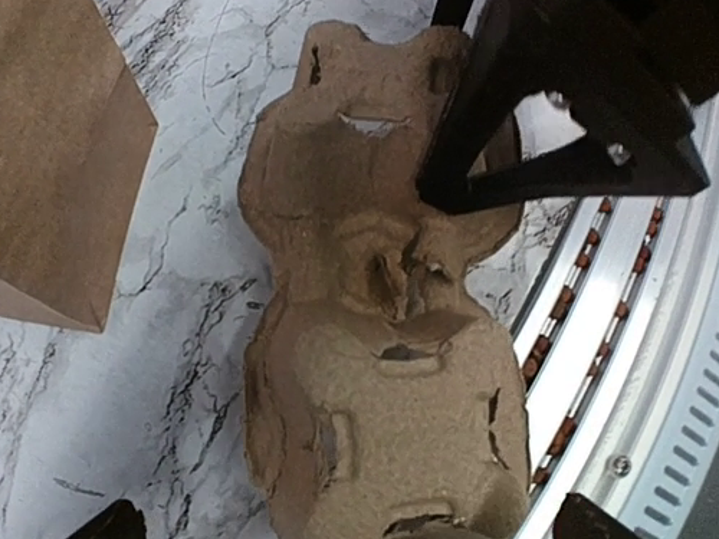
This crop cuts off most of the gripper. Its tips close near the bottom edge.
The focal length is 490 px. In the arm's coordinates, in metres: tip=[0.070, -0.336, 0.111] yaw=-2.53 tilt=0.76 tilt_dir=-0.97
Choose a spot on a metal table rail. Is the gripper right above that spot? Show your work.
Metal table rail: at (680, 283)
Spot straight below the gripper: (348, 520)
Offset right in the picture ≈ 0.174 m
Offset up in the picture ≈ 0.082 m
Picture right, in the arm's axes = (cos(yaw), sin(yaw)) = (cos(-2.53), sin(-2.53)) = (-0.819, -0.574)
Picture up, in the arm's axes = (-sin(yaw), cos(yaw)) = (0.574, -0.819)
Move = offset right × picture right + offset up × picture up = 0.174 × (-0.819, -0.574) + 0.082 × (0.574, -0.819) = (-0.095, -0.167) m
Target = tip + move = (0.070, -0.336) + (-0.095, -0.167) = (-0.025, -0.503) m
Length of the move = √((-0.095)² + (-0.167)²) = 0.192 m
Lined up (within 0.02 m)? 0.192 ≥ 0.02, so no
